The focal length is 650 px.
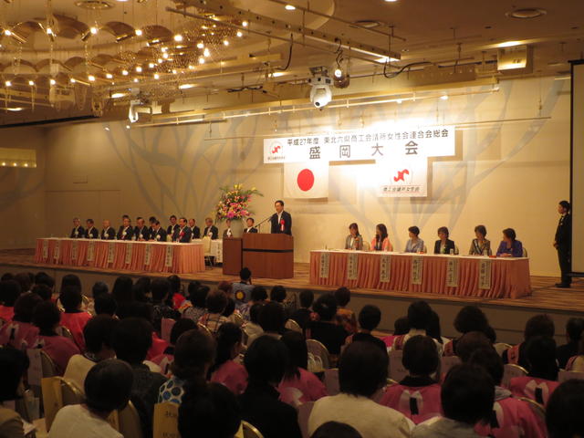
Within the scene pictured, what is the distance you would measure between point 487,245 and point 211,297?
18.7 ft

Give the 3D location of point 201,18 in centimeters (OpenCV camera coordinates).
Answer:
(-92, -202, 655)

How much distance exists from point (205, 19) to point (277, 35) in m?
3.52

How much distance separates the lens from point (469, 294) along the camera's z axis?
873cm

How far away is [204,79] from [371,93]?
3.70 metres

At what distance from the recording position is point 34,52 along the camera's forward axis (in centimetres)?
1235

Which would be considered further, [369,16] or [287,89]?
[287,89]

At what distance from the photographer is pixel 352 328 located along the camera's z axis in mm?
5270

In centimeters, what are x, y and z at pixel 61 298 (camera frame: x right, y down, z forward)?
(-181, 63, 511)

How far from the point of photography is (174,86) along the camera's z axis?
9500 millimetres

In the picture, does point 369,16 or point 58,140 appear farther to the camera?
point 58,140

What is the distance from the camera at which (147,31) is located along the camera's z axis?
285 inches

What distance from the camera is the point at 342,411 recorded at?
2.37m

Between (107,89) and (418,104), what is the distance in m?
6.06

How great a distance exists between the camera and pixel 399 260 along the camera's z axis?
9.30m

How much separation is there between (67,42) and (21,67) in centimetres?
155

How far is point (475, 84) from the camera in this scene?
9844 mm

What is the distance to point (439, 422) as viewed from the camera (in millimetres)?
2145

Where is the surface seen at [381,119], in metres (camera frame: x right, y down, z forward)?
(1.80, -2.00, 12.98)

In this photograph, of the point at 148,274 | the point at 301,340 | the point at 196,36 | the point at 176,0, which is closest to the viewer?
the point at 301,340

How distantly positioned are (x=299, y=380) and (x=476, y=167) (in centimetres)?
957

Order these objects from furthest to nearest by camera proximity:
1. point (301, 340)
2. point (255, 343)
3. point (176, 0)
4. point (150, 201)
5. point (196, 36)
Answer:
point (150, 201), point (196, 36), point (176, 0), point (301, 340), point (255, 343)

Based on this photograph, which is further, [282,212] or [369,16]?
[282,212]
